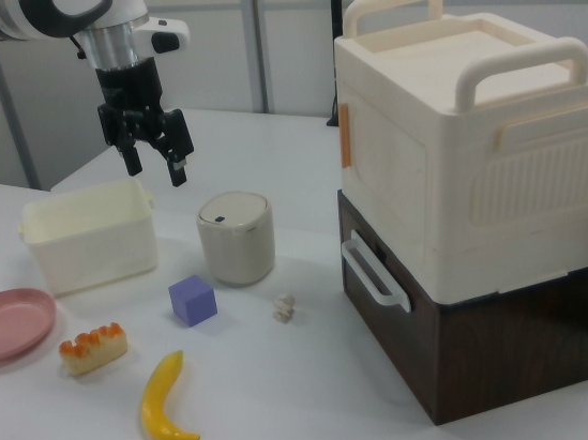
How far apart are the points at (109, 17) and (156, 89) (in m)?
0.11
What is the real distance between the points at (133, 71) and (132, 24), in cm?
5.7
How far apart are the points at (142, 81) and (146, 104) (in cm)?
2.8
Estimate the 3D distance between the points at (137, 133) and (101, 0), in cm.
19.3
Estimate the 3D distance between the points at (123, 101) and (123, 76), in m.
0.03
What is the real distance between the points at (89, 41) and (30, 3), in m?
0.11
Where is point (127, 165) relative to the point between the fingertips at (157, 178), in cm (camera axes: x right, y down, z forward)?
-4.4, -1.9, 1.0
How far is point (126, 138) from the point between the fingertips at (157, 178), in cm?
6.8
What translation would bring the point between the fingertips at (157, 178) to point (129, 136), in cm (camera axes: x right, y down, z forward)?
-3.8, -5.6, -1.5
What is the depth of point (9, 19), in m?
0.69
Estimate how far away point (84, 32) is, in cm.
77.0
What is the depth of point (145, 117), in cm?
83.5
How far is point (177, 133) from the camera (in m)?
0.82
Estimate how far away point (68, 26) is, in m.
0.69
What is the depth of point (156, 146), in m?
0.84
